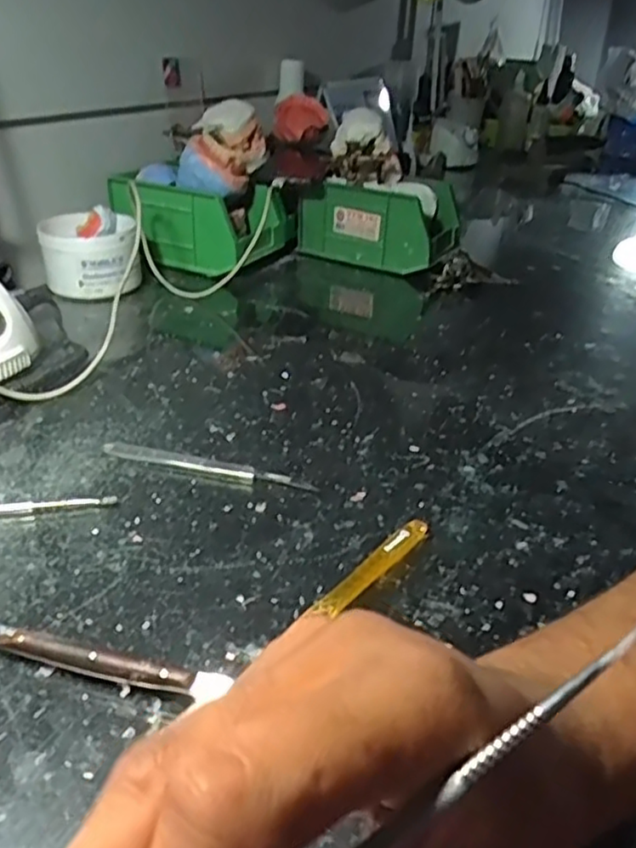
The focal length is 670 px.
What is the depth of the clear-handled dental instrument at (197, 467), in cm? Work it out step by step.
Edges: (103, 448), (318, 489)
Actual span: about 13.5 cm
Span in pixels = sqrt((318 - 103)^2 + (489 - 448)^2) = 219 px
Depth = focal length * actual span / span in pixels = 670 * 13.5 / 219 = 41.3 cm
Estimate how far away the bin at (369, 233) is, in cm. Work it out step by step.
Edges: (297, 229), (460, 227)
Actual span: about 19.1 cm
Span in pixels = sqrt((460 - 297)^2 + (229 - 227)^2) = 163 px
Depth = focal length * actual span / span in pixels = 670 * 19.1 / 163 = 78.5 cm
